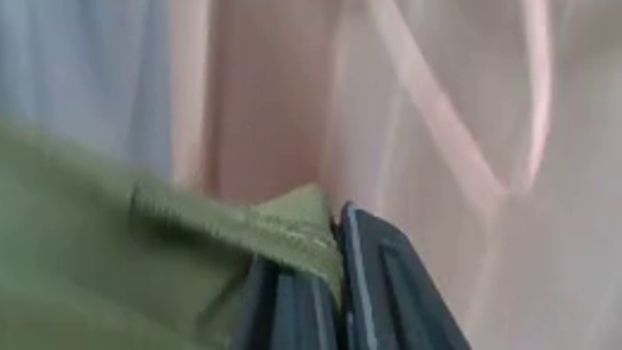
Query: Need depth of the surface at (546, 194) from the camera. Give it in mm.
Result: 619 mm
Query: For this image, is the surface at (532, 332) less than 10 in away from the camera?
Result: no
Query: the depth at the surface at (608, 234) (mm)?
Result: 612 mm
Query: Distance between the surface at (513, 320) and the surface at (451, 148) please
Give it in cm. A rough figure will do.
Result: 17 cm
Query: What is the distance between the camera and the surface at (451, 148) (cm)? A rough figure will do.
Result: 63 cm
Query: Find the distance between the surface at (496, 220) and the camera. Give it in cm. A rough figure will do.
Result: 64 cm
